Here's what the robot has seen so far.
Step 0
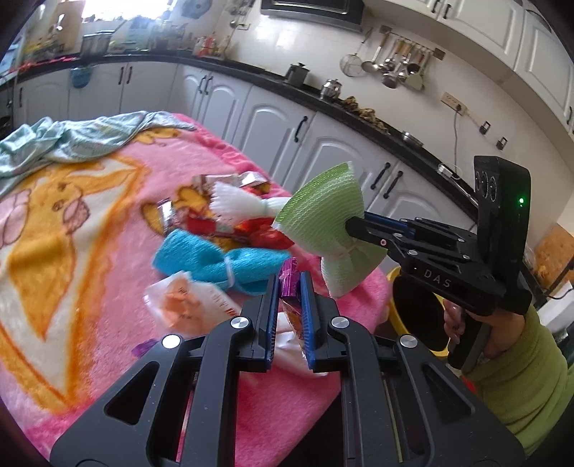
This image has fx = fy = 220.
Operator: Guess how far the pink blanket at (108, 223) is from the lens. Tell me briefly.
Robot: 22.4 cm, roughly.
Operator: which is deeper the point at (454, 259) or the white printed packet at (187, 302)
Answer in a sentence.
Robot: My answer is the white printed packet at (187, 302).
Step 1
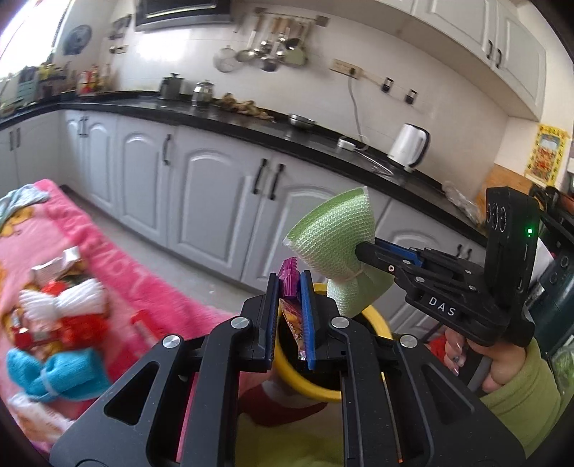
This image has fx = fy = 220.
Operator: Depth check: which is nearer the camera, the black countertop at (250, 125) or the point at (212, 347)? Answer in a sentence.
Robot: The point at (212, 347) is the nearer one.
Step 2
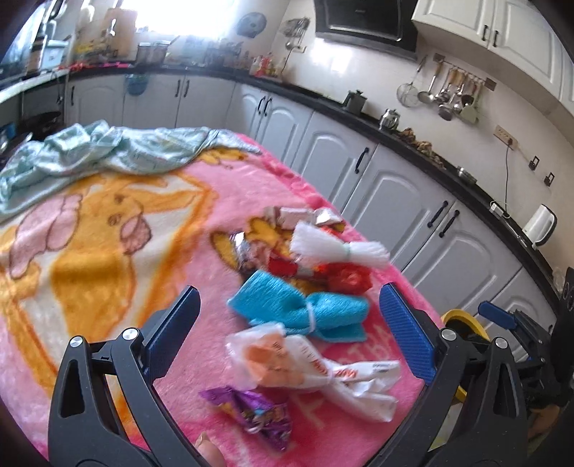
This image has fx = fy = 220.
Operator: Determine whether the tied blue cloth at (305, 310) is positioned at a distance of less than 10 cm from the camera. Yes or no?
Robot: No.
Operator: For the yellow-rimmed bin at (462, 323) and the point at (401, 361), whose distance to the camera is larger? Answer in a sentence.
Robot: The yellow-rimmed bin at (462, 323) lies farther out.
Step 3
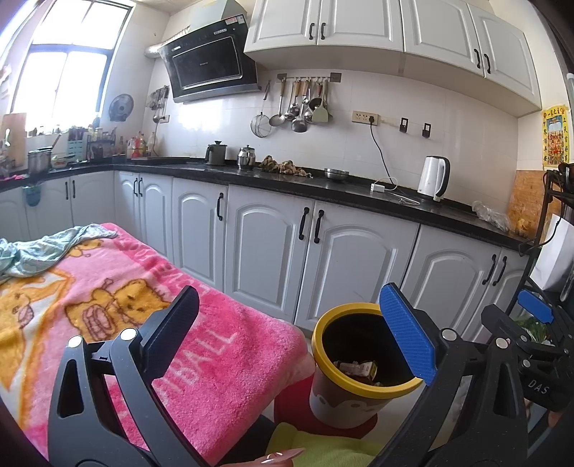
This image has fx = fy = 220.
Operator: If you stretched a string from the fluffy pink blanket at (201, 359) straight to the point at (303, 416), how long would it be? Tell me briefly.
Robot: Just about 40.2 cm.
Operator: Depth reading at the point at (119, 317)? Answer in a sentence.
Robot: The depth is 27.4 cm.
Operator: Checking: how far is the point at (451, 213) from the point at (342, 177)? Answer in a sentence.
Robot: That's roughly 60.5 cm.
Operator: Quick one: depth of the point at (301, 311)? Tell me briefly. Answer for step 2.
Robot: About 21.6 cm.
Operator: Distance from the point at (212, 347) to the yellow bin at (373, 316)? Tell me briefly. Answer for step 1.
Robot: Roughly 47.9 cm in a straight line.
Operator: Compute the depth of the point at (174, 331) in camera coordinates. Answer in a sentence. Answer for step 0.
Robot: It's 13.9 cm away.
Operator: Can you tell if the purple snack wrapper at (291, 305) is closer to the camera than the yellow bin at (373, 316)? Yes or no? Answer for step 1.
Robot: Yes.
